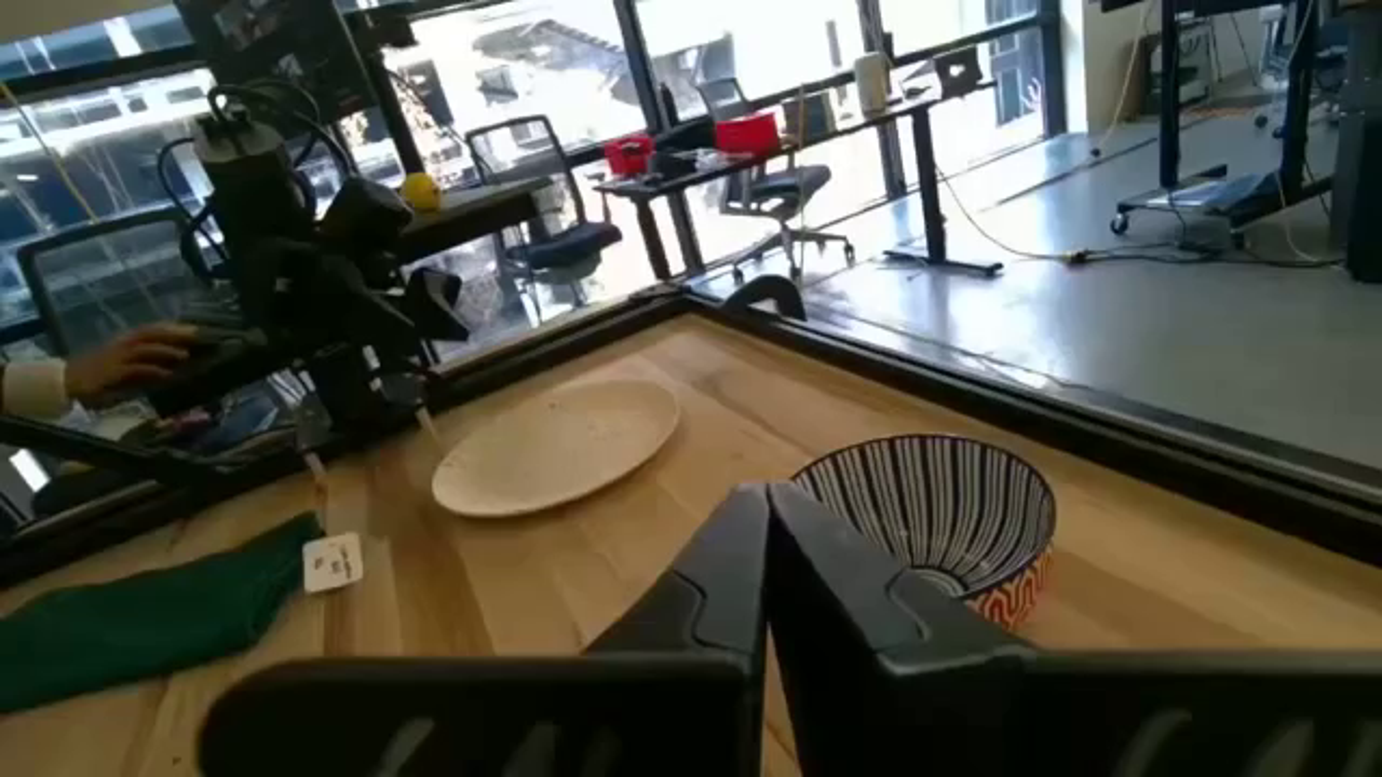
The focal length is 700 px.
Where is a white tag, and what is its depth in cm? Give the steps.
Pixel: (333, 560)
Edges: (303, 568), (360, 556)
Apparent size = √((360 - 303)² + (568 - 556)²) = 58 px
Actual size ≈ 3.8 cm
Depth = focal length · actual size / apparent size = 700 · 3.8 / 58 = 45.9 cm
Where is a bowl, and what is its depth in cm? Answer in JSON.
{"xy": [942, 497], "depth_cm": 35.0}
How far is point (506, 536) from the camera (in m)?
0.472
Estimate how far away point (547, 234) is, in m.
3.546
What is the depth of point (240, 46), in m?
1.267
